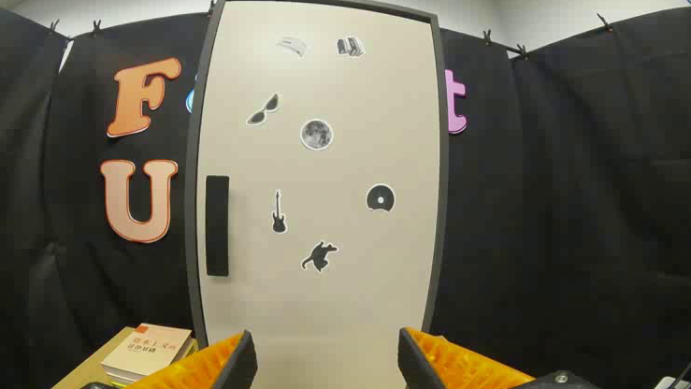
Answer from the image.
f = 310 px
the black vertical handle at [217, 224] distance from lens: 36.0 centimeters
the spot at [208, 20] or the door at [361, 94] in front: The door at [361, 94]
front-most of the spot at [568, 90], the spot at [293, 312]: The spot at [293, 312]
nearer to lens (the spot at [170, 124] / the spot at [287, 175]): The spot at [287, 175]
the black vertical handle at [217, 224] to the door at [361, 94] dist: 28.4 centimeters
